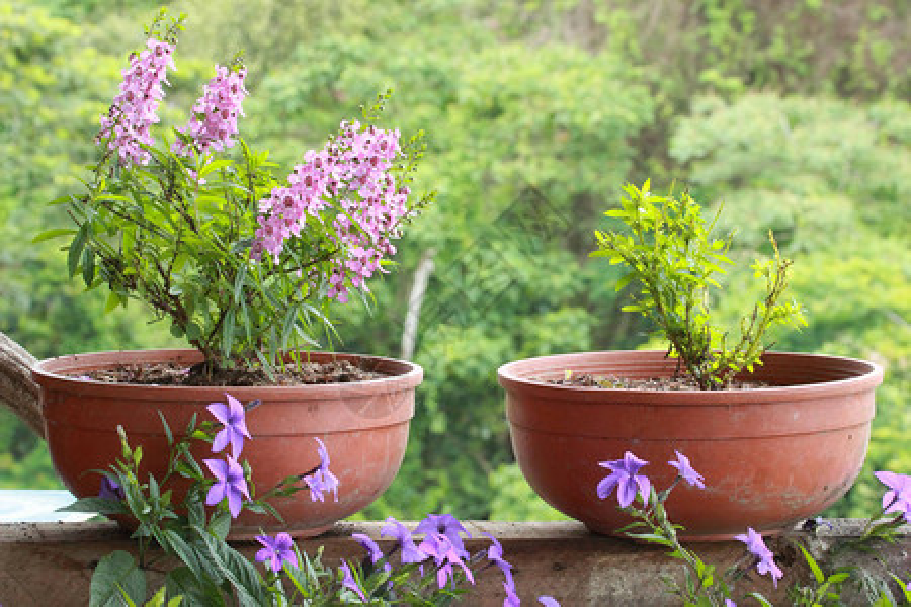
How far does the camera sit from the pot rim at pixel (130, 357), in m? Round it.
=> 1.39m.
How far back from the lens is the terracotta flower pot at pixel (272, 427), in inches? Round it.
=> 47in.
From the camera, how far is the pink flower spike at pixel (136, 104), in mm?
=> 1219mm.
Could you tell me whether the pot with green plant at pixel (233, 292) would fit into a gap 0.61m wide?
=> Yep.
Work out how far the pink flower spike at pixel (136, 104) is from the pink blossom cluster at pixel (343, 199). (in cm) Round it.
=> 17cm.
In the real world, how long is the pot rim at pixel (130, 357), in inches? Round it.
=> 12in.
